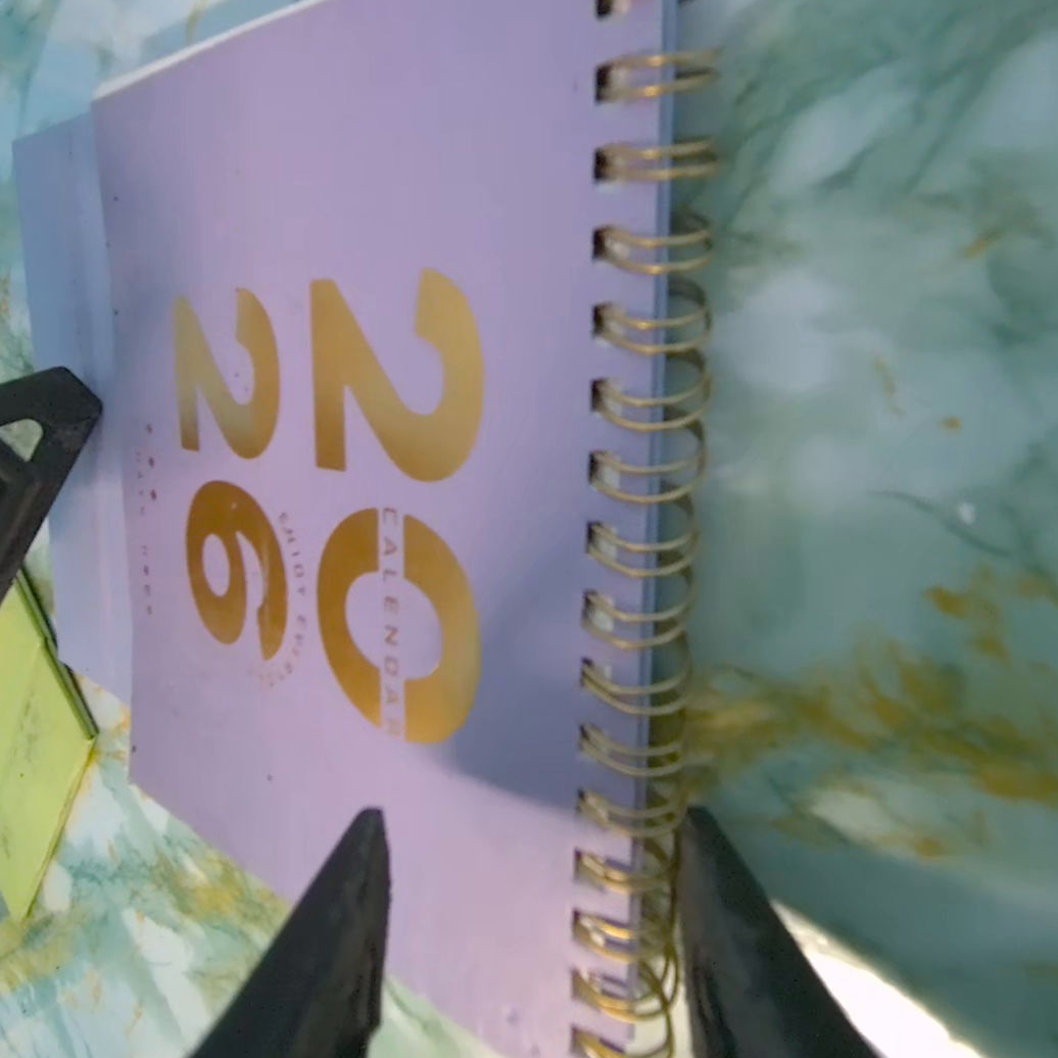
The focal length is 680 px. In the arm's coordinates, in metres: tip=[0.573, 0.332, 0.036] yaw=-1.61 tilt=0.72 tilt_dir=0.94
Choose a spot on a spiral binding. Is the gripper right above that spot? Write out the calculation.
Spiral binding: at (633, 992)
Going straight down, the gripper lands at: (558, 810)
Offset right in the picture ≈ 0.012 m
Offset up in the picture ≈ -0.024 m
Picture right, in the arm's axes = (cos(yaw), sin(yaw)) = (cos(-1.61), sin(-1.61)) = (-0.039, -0.999)
Picture up, in the arm's axes = (-sin(yaw), cos(yaw)) = (0.999, -0.039)
Move = offset right × picture right + offset up × picture up = 0.012 × (-0.039, -0.999) + (-0.024) × (0.999, -0.039) = (-0.024, -0.011) m
New position = tip + move = (0.573, 0.332) + (-0.024, -0.011) = (0.549, 0.321) m
Length of the move = √((-0.024)² + (-0.011)²) = 0.026 m
Lined up (within 0.02 m)? 0.026 ≥ 0.02, so no
